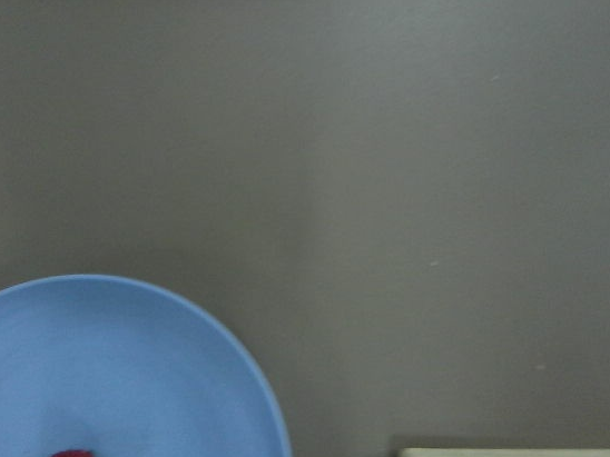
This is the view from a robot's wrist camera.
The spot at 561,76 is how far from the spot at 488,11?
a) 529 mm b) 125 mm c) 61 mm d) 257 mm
c
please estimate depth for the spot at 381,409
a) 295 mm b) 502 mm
a
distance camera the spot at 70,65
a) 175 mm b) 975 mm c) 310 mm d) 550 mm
c
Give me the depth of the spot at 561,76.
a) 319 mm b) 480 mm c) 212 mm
a
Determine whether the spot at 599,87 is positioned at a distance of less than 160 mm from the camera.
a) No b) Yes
a
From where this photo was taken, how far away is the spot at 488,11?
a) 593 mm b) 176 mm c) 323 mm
c
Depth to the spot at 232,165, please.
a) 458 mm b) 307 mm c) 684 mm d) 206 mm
b
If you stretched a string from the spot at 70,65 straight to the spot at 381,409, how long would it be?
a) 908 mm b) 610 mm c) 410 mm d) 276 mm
d
